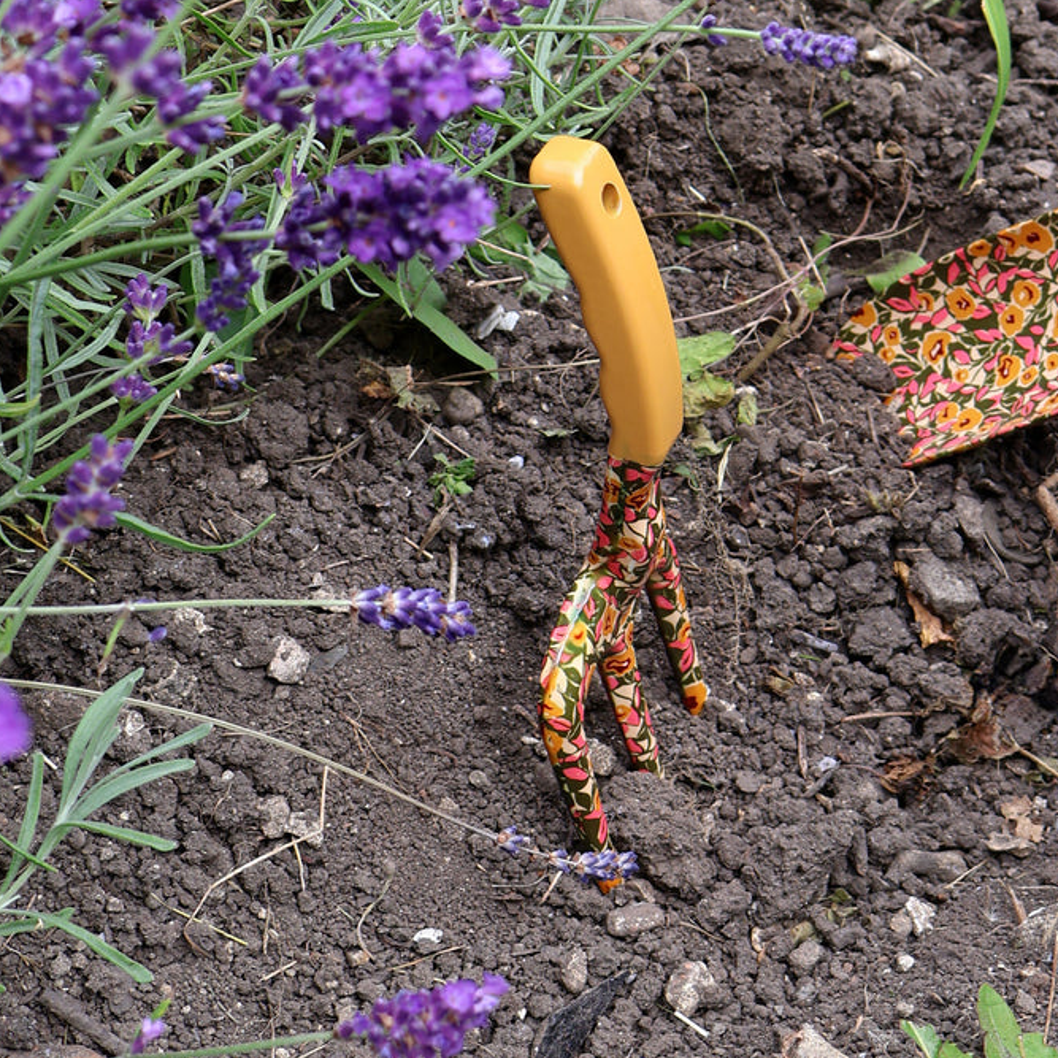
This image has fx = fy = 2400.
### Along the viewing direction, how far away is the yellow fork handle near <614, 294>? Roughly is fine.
~77 centimeters

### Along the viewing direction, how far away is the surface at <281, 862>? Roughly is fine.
~83 centimeters

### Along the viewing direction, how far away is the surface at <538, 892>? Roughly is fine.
~85 centimeters

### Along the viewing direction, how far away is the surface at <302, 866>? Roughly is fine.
~83 centimeters

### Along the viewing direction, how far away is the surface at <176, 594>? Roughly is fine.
~86 centimeters

